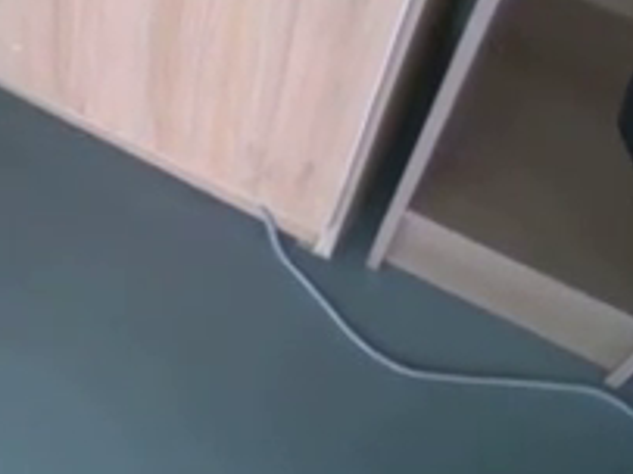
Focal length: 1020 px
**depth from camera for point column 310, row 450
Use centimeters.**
approximately 112.0 centimeters

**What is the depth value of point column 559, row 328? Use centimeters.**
approximately 118.6 centimeters

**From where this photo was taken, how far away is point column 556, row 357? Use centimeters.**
approximately 122.6 centimeters

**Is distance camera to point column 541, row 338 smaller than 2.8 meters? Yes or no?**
yes

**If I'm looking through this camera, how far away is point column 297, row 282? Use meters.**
approximately 1.215 meters

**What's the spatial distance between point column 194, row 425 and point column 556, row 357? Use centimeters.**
approximately 40.9 centimeters

